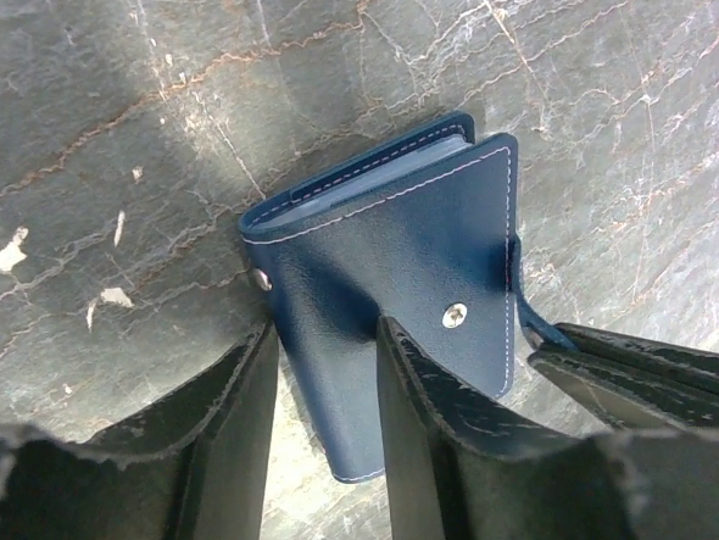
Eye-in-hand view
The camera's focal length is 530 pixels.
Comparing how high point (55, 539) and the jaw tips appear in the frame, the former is lower.
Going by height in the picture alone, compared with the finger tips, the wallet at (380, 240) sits higher.
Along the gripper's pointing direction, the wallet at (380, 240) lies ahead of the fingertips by 1 cm.
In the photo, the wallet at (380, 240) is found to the right of the gripper.
